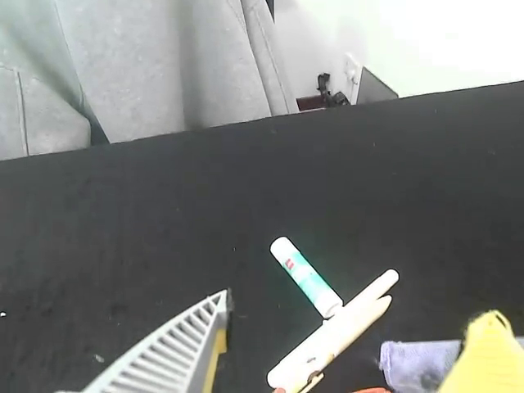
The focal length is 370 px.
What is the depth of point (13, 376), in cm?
27.9
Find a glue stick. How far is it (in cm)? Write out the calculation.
Pixel: (304, 277)
Opposite edges: (275, 240), (332, 308)
Size in pixels = √((332 - 275)² + (308 - 240)²) = 89 px
Actual size ≈ 8.0 cm
Distance = focal length · actual size / size in pixels = 370 · 8.0 / 89 = 33.3 cm
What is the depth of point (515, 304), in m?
0.291
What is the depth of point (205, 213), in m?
0.377
